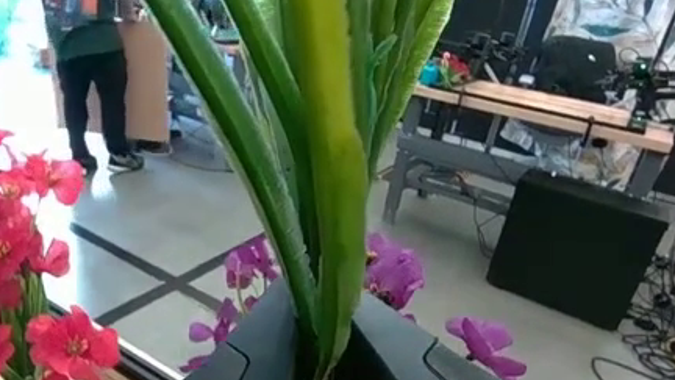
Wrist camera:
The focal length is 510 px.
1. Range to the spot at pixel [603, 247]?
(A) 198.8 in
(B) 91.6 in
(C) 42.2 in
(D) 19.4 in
B
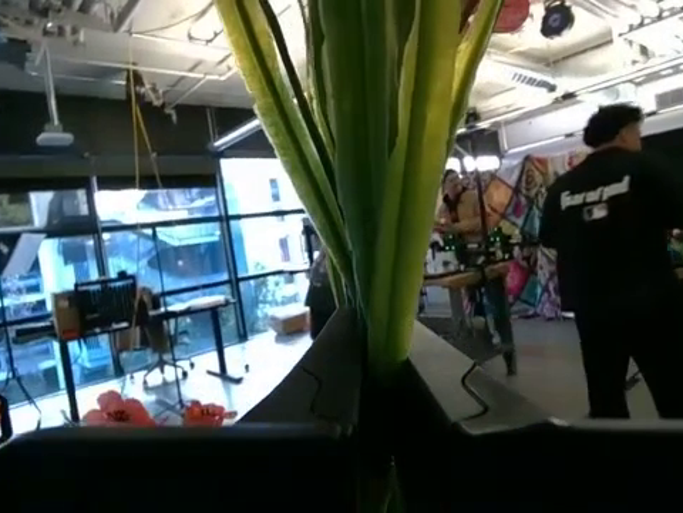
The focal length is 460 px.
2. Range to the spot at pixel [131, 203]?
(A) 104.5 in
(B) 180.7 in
B
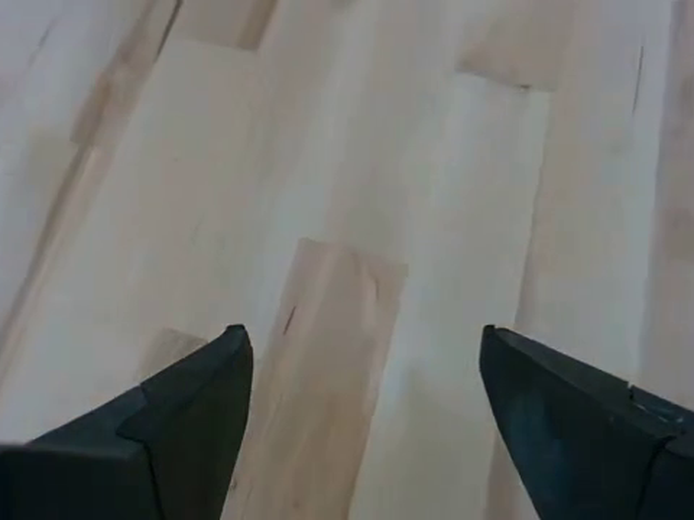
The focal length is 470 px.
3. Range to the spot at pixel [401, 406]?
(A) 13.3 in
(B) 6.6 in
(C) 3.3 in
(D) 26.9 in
B
